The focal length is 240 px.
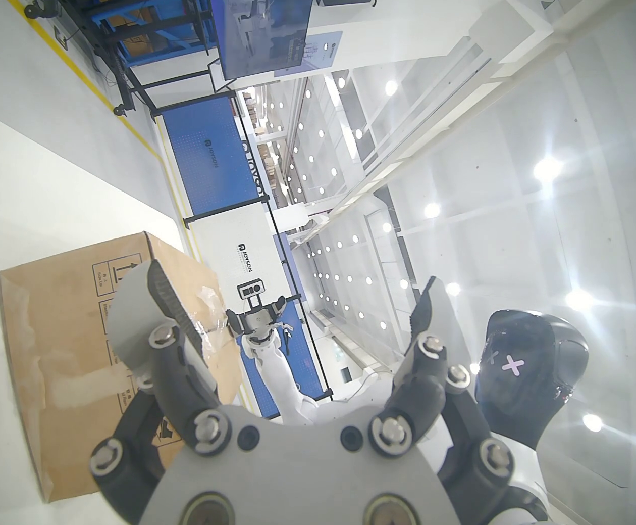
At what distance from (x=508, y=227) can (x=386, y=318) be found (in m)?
3.481

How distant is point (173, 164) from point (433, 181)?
4.389 meters

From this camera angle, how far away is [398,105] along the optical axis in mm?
4526

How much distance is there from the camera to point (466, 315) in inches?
181.11

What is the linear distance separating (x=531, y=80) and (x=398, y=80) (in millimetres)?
2031

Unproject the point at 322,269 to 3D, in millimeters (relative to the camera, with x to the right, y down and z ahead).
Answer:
(141, 200, 7362)

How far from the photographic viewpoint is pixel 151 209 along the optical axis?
65.2cm

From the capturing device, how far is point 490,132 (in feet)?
12.473

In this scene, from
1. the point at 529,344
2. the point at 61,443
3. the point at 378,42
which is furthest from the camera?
the point at 378,42

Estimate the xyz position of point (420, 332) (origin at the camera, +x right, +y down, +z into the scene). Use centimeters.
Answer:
(4.2, 2.9, 10.0)

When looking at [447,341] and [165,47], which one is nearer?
[447,341]

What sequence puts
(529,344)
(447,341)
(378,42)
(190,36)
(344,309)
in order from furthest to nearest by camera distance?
1. (344,309)
2. (378,42)
3. (190,36)
4. (529,344)
5. (447,341)

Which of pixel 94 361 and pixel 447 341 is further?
pixel 94 361

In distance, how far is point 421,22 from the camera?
2.790 meters

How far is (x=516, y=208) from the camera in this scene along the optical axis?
3.760 metres

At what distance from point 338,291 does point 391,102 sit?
192.34 inches

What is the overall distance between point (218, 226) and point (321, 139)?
14.525ft

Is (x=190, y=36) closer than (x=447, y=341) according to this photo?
No

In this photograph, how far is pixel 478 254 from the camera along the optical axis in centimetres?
433.9

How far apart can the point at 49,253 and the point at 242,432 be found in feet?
1.304

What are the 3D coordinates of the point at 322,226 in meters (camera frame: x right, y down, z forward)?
(0.122, -1.063, 7.138)

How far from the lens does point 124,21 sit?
1845 mm

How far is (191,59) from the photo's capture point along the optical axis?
241.8 cm
